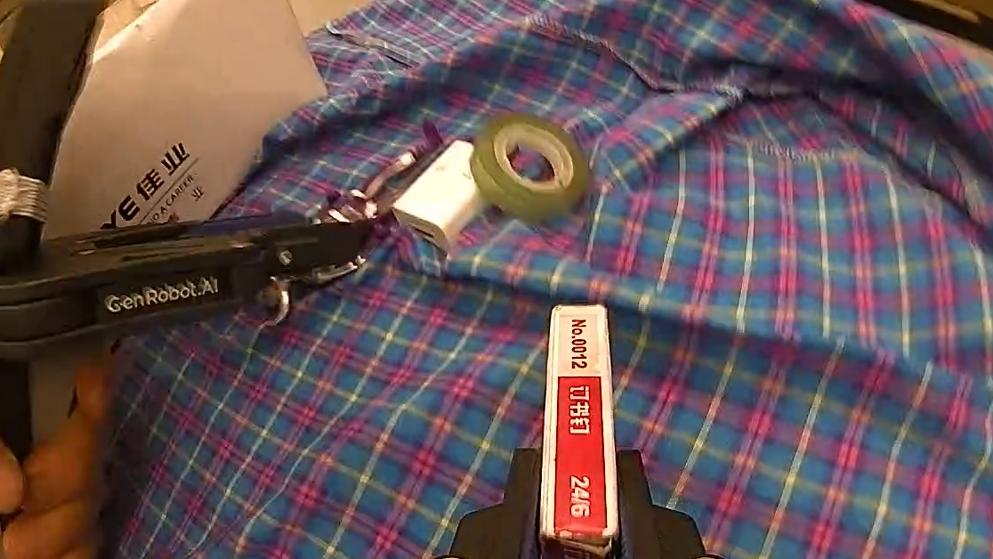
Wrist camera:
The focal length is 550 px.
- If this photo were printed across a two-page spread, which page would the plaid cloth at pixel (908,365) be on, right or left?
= right
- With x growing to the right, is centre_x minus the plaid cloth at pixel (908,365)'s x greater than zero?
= no
